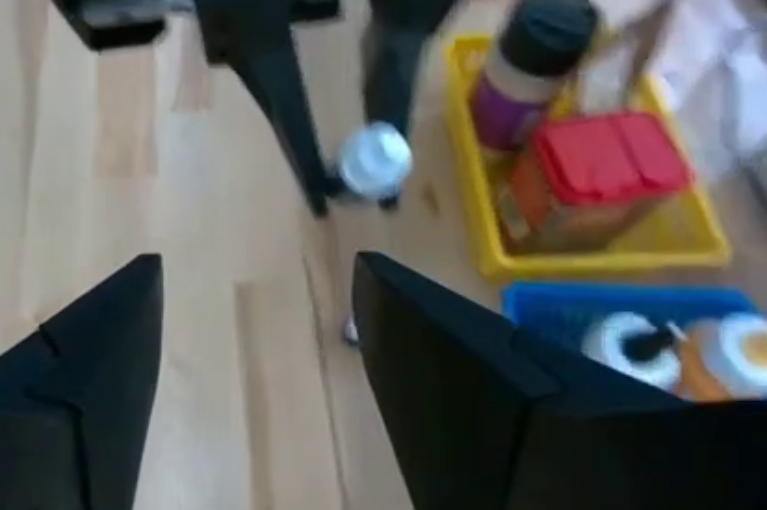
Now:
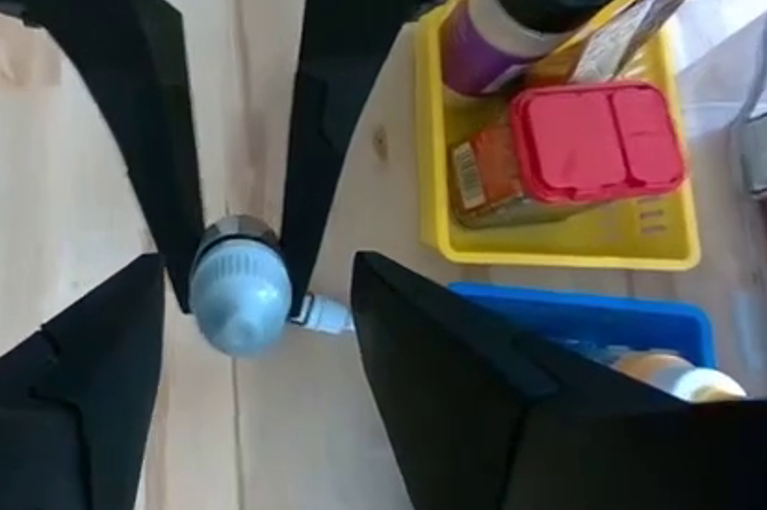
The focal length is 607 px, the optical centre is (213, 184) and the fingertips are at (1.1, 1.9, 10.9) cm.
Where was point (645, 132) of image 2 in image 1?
[648, 145]
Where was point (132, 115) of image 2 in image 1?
[281, 81]
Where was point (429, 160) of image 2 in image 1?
[476, 203]
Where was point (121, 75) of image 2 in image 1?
[274, 55]
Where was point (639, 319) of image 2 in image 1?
[685, 304]
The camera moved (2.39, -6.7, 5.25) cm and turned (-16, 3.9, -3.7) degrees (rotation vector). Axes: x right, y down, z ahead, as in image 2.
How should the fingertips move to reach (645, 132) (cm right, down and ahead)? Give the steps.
Same point in image 1: (648, 145)
Lens distortion: small
Corrected for the turn = (648, 145) rotated by (16, -3.9, 3.7) degrees = (615, 1)
Parallax in y = 1 − 132 = -131 px
Pixels from centre = 1 − 184 = -183 px
Depth = (focal length × move down − pixels from centre × move ahead) ÷ parallax = (607 × (-6.7) − (-183) × 5.25) ÷ (-131) = (-4066.9 − (-960.75)) ÷ (-131) = -3106.15 ÷ (-131) = 23.7 cm
Right of the camera ≈ 17.1 cm
Down from the camera ≈ -2.1 cm
From the fingertips = (right, down, depth) − fingertips = (17.1, -2.1, 23.7) − (1.1, 1.9, 10.9) = (16.0, -4.0, 12.8) cm
Between the fingers? no
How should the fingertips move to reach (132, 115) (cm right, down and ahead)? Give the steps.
Same point in image 1: (281, 81)
Lens distortion: small
Corrected for the turn = (281, 81) rotated by (16, -3.9, 3.7) degrees = (256, -102)
Parallax in y = -102 − 115 = -217 px
Pixels from centre = -102 − 184 = -286 px
Depth = (focal length × move down − pixels from centre × move ahead) ÷ parallax = (607 × (-6.7) − (-286) × 5.25) ÷ (-217) = (-4066.9 − (-1501.5)) ÷ (-217) = -2565.4 ÷ (-217) = 11.8 cm
Right of the camera = (x − centre x) × depth ÷ focal length = (132 − 213) × 11.8 ÷ 607 = -1.6 cm
Down from the camera = (y − centre y) × depth ÷ focal length = (115 − 184) × 11.8 ÷ 607 = -1.3 cm
From the fingertips = (right, down, depth) − fingertips = (-1.6, -1.3, 11.8) − (1.1, 1.9, 10.9) = (-2.7, -3.2, 0.9) cm
Between the fingers? no
